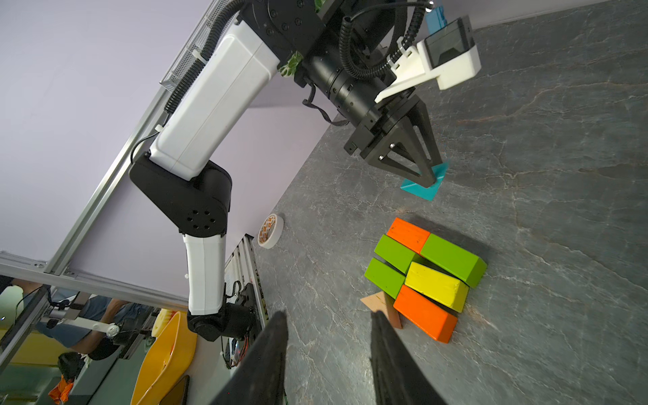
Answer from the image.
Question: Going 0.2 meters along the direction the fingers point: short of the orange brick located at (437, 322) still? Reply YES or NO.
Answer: NO

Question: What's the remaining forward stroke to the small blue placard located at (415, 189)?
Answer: 187 millimeters in the pointing direction.

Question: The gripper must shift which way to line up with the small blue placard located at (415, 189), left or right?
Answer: Right!

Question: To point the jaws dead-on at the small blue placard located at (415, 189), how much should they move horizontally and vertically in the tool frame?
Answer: Shift 106 millimeters to the right and 26 millimeters down.

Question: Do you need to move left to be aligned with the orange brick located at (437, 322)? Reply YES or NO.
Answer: NO

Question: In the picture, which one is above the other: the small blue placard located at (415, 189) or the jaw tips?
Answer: The small blue placard located at (415, 189) appears above the jaw tips in the picture.

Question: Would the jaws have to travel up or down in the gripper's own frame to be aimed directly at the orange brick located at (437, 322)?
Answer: To aim directly at the orange brick located at (437, 322), the end effector must shift, in its own frame, down.

